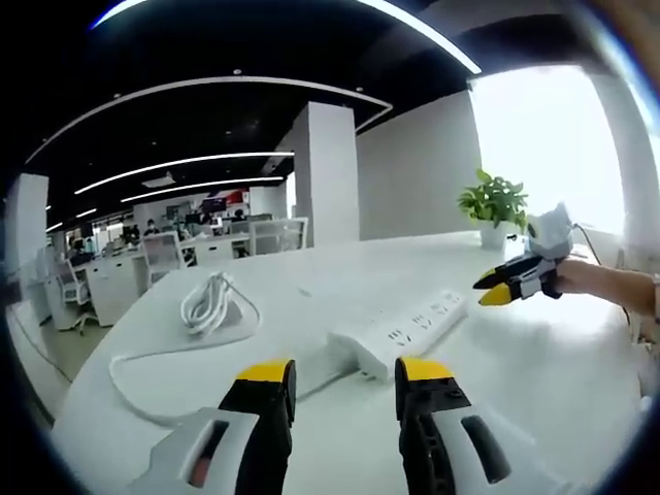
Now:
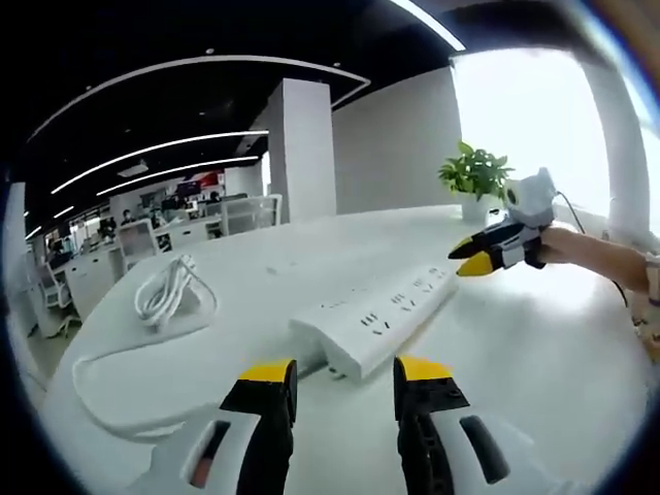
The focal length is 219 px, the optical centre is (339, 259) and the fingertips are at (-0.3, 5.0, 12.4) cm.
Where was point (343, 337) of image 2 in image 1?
[373, 346]
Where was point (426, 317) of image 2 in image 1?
[441, 334]
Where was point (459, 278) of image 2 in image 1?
[479, 306]
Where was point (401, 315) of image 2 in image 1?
[420, 331]
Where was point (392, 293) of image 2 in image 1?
[413, 314]
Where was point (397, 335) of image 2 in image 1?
[416, 347]
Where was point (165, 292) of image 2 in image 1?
[210, 304]
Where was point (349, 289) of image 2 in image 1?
[377, 310]
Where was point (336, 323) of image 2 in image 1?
[368, 335]
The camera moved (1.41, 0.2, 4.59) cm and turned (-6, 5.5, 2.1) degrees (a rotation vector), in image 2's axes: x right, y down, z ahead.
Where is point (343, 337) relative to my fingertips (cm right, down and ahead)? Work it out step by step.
Match in image 1: (373, 346)
Lens distortion: too large to triangulate
Estimated depth ≈ 15.5 cm
Right of the camera ≈ 0.3 cm
Down from the camera ≈ 5.8 cm
From the fingertips = (right, down, depth) − fingertips = (0.3, 5.8, 15.5) − (-0.3, 5.0, 12.4) = (0.6, 0.8, 3.1) cm
Would closing now pinch that exact spot? no
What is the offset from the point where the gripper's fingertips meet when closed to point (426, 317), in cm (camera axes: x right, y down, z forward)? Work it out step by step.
Match in image 1: (441, 334)
Lens distortion: too large to triangulate
Estimated depth ≈ 20.6 cm
Right of the camera ≈ 8.9 cm
Down from the camera ≈ 5.9 cm
From the fingertips = (right, down, depth) − fingertips = (8.9, 5.9, 20.6) − (-0.3, 5.0, 12.4) = (9.2, 0.9, 8.2) cm
Would closing now pinch that exact spot? no
